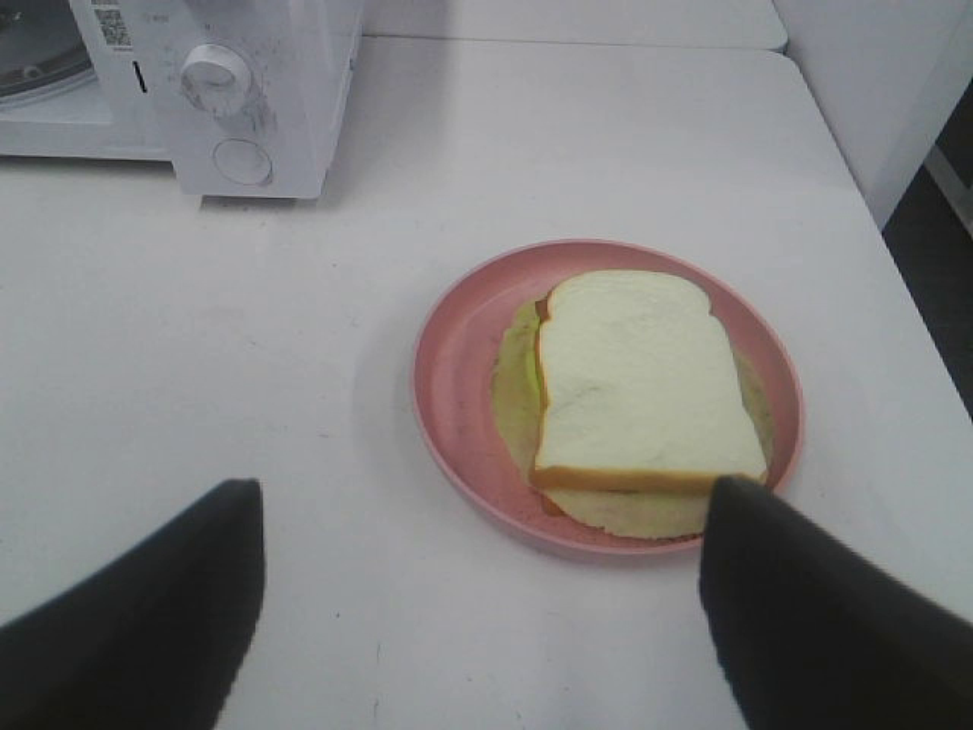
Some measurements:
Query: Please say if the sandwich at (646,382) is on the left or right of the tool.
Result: right
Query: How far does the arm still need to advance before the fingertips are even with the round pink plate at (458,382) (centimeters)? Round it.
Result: 29
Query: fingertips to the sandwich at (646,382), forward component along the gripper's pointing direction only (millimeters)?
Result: 240
